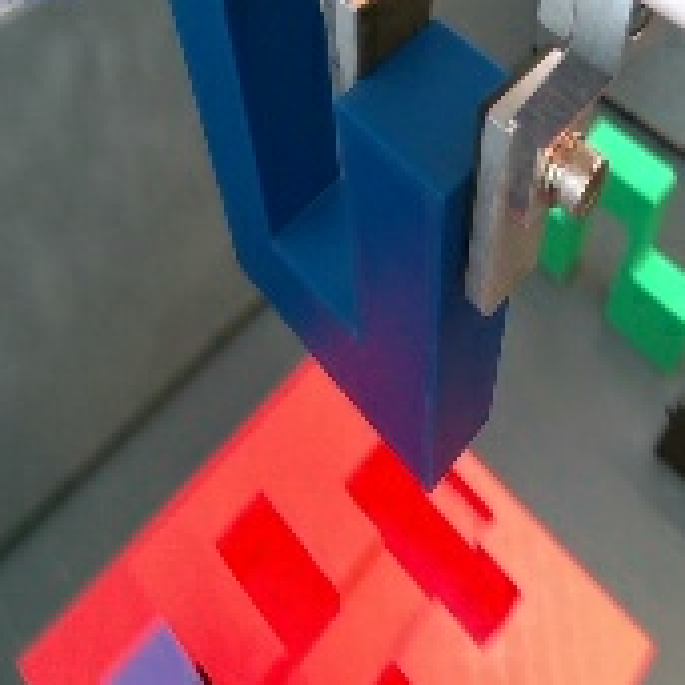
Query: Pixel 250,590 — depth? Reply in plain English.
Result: The range from the camera to pixel 250,590 is 379 mm.
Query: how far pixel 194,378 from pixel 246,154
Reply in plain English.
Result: Going straight from pixel 194,378 to pixel 246,154 covers 292 mm.
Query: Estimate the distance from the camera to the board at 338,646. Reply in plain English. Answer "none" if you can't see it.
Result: The board at 338,646 has a depth from the camera of 331 mm.
